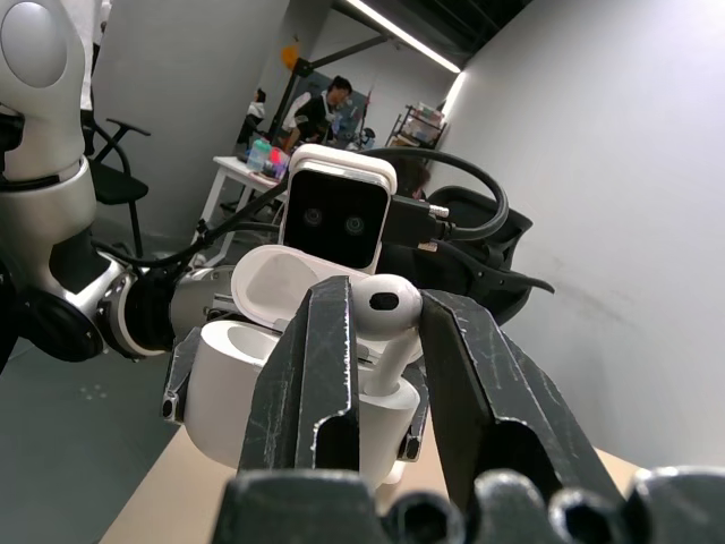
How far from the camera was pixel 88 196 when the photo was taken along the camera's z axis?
28.4 centimetres

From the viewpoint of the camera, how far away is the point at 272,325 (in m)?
0.161

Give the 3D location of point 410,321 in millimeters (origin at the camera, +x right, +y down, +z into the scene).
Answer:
(12, 11, 98)

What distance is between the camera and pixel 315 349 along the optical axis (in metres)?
0.068

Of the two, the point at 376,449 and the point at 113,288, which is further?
the point at 113,288

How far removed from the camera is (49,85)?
22.6 centimetres

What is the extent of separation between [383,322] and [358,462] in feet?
0.130

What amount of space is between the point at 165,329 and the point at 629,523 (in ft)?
1.026

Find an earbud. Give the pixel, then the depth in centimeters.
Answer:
(384, 307), 9.8 centimeters

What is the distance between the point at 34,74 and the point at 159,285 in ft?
0.467

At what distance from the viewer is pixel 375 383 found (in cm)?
11.5

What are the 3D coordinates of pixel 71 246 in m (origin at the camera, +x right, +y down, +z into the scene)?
(-0.186, -0.016, 0.289)

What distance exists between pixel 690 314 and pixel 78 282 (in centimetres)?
102.1

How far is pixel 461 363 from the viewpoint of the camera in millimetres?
68

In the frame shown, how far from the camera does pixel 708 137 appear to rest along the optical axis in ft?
3.374

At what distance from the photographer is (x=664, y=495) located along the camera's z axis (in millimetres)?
46

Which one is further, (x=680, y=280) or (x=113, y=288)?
(x=680, y=280)

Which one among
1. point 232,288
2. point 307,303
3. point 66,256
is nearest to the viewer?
point 307,303
